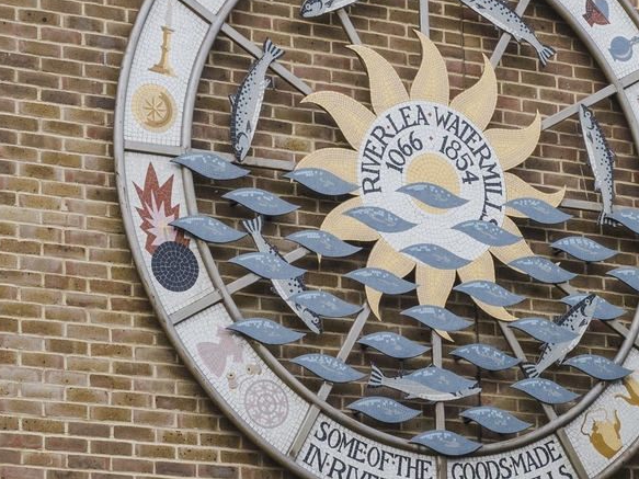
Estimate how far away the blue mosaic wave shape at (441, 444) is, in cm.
1147.7
